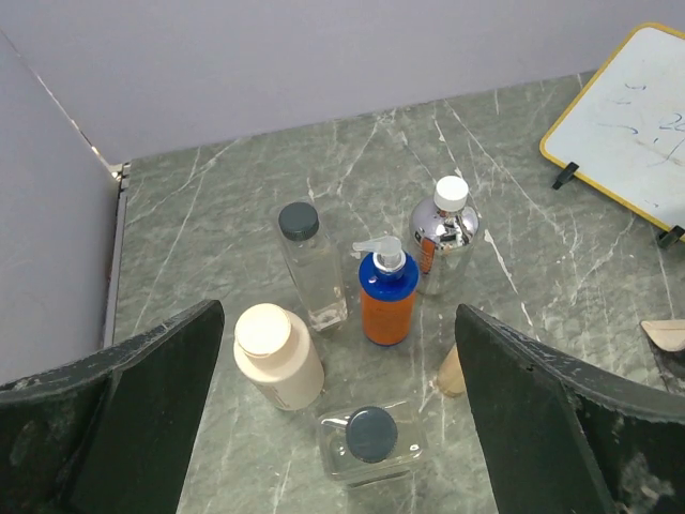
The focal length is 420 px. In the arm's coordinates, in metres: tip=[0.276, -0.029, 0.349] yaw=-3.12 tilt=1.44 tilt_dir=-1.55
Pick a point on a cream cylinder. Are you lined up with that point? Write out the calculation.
Cream cylinder: at (274, 352)
Spot straight below the gripper: (359, 414)
Error right in the picture ≈ -0.069 m
Error up in the picture ≈ 0.053 m
Picture right, in the arm's axes = (cos(yaw), sin(yaw)) = (cos(-3.12), sin(-3.12)) = (-1.000, -0.022)
Picture up, in the arm's axes = (-sin(yaw), cos(yaw)) = (0.022, -1.000)
Move = error right × picture right + error up × picture up = -0.069 × (-1.000, -0.022) + 0.053 × (0.022, -1.000) = (0.070, -0.051) m
New position = tip + move = (0.276, -0.029) + (0.070, -0.051) = (0.346, -0.080) m
Length of the move = √(0.070² + (-0.051)²) = 0.087 m
Lined up (within 0.02 m)? 0.087 ≥ 0.02, so no
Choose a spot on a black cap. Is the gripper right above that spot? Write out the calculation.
Black cap: at (298, 218)
Spot straight below the gripper: (359, 414)
Error right in the picture ≈ -0.051 m
Error up in the picture ≈ 0.165 m
Picture right, in the arm's axes = (cos(yaw), sin(yaw)) = (cos(-3.12), sin(-3.12)) = (-1.000, -0.022)
Picture up, in the arm's axes = (-sin(yaw), cos(yaw)) = (0.022, -1.000)
Move = error right × picture right + error up × picture up = -0.051 × (-1.000, -0.022) + 0.165 × (0.022, -1.000) = (0.055, -0.164) m
New position = tip + move = (0.276, -0.029) + (0.055, -0.164) = (0.331, -0.193) m
Length of the move = √(0.055² + (-0.164)²) = 0.173 m
Lined up (within 0.02 m)? 0.173 ≥ 0.02, so no
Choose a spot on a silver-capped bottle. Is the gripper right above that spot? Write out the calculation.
Silver-capped bottle: at (443, 224)
Spot straight below the gripper: (359, 414)
Error right in the picture ≈ 0.086 m
Error up in the picture ≈ 0.193 m
Picture right, in the arm's axes = (cos(yaw), sin(yaw)) = (cos(-3.12), sin(-3.12)) = (-1.000, -0.022)
Picture up, in the arm's axes = (-sin(yaw), cos(yaw)) = (0.022, -1.000)
Move = error right × picture right + error up × picture up = 0.086 × (-1.000, -0.022) + 0.193 × (0.022, -1.000) = (-0.082, -0.195) m
New position = tip + move = (0.276, -0.029) + (-0.082, -0.195) = (0.194, -0.224) m
Length of the move = √((-0.082)² + (-0.195)²) = 0.212 m
Lined up (within 0.02 m)? 0.212 ≥ 0.02, so no
